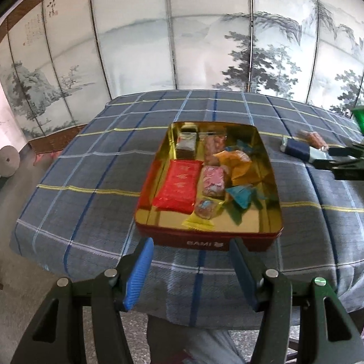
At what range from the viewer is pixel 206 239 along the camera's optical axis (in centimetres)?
18.4

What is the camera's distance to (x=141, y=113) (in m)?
0.520

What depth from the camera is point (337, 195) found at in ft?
0.772

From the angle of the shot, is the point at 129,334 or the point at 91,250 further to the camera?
the point at 129,334

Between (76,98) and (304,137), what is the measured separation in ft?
5.144

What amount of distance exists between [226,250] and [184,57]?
3.789 ft

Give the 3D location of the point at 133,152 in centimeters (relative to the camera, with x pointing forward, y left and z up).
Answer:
(37.0, 10.7, 6.8)

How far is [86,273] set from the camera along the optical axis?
7.59 inches

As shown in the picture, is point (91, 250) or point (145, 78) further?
point (145, 78)

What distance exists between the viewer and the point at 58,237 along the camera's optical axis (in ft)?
0.769

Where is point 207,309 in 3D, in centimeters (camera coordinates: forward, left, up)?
(15.7, -2.9, -14.7)

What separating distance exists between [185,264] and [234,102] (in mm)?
536

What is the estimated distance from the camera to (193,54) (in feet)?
2.904

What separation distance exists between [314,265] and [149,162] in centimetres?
33.9

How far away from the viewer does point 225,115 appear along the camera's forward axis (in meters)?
0.459

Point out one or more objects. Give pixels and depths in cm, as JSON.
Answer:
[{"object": "painted folding screen", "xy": [194, 48], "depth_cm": 84.8}, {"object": "blue plaid cloth", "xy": [96, 168], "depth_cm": 34.7}, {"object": "yellow-edged candy", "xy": [204, 210], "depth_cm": 22.3}, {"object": "red packet", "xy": [179, 186], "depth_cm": 26.5}]

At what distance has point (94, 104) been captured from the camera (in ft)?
3.896

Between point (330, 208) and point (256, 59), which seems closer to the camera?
point (330, 208)
